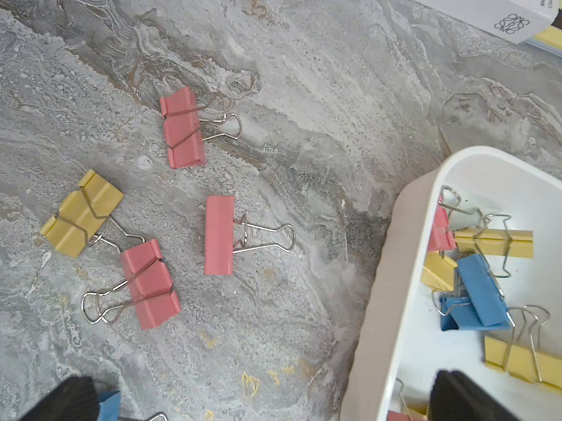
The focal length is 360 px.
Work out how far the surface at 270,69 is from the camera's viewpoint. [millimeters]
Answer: 284 mm.
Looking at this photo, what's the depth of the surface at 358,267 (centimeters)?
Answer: 29.1 cm.
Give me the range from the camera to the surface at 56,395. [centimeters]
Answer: 8.3 cm.
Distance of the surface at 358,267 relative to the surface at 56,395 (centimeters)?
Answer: 23.7 cm.
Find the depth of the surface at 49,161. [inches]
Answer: 9.2 in.
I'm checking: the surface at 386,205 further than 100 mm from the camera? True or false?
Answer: True.
